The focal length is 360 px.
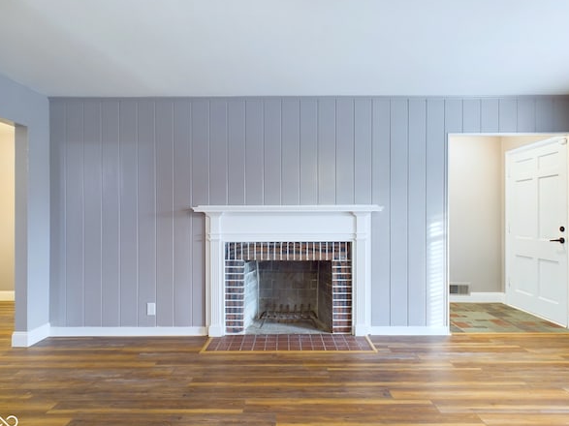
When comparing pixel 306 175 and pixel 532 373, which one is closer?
pixel 532 373

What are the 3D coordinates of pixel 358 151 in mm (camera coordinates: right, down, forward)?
(714, -596, 3482)

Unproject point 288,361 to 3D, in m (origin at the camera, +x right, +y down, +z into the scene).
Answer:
(0.03, 1.18, 2.86)

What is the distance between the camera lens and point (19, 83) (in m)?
3.15

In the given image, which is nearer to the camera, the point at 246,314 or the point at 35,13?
the point at 35,13

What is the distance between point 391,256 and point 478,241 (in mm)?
2061

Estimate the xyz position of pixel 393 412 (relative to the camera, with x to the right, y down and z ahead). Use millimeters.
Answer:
(639, 1176, 2121)

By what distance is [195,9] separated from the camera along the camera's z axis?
6.62 feet

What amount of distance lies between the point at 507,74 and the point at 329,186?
174 cm

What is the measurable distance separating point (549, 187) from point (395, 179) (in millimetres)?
1853

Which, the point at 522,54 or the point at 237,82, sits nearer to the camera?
the point at 522,54

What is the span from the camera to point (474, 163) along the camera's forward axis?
15.8 ft

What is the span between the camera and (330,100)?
3.49 meters

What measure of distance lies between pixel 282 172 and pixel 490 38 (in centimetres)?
194

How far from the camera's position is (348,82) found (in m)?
3.13

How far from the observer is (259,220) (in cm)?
344

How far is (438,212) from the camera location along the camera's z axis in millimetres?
3498

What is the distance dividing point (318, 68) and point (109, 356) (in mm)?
2895

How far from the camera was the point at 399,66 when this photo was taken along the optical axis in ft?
9.15

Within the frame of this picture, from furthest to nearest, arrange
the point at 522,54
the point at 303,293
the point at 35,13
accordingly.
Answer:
the point at 303,293 > the point at 522,54 > the point at 35,13

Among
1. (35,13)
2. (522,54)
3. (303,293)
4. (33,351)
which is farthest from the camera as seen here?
(303,293)

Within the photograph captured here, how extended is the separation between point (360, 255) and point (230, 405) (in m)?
1.79

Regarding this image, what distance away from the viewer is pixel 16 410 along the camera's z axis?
7.16ft
